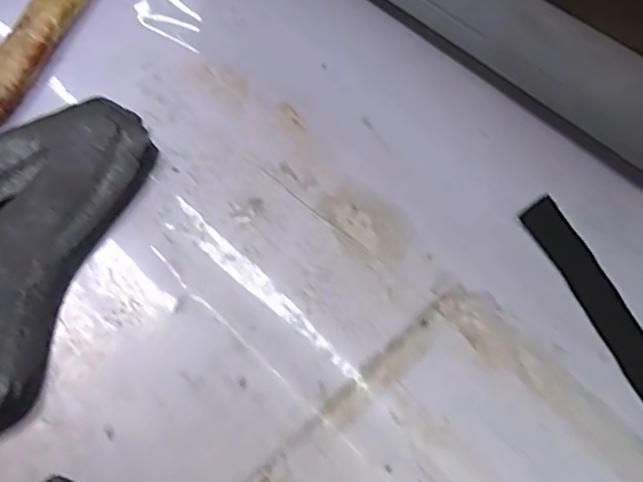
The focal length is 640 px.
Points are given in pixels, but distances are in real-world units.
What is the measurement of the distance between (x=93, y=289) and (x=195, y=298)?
61mm

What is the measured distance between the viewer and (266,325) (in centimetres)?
36.9

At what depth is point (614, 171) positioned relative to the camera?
0.447 m

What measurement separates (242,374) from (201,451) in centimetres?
4.4

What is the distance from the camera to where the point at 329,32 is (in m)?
0.480

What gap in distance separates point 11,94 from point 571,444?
1.311 ft

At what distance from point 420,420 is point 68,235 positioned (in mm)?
219

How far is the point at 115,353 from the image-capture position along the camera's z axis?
0.352 meters

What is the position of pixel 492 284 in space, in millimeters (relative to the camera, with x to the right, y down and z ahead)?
(95, 23, 390)

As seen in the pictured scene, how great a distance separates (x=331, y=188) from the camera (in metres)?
0.412

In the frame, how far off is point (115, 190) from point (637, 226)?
12.59 inches

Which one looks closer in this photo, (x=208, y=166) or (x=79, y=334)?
(x=79, y=334)

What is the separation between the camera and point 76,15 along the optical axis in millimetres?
462

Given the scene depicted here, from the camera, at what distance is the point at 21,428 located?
333mm

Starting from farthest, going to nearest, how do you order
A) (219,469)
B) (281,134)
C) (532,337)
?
(281,134)
(532,337)
(219,469)

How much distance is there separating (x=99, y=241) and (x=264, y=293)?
10.7 cm

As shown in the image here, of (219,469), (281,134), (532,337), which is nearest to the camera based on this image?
(219,469)

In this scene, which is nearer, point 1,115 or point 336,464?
point 336,464

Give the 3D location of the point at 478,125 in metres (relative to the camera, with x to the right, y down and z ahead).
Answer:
(0.104, -0.080, 0.448)

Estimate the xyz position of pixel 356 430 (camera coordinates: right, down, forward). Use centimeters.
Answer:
(1.5, 9.5, 34.5)

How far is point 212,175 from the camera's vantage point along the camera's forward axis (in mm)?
410

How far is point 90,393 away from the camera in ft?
1.116

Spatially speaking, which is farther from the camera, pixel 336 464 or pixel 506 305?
pixel 506 305
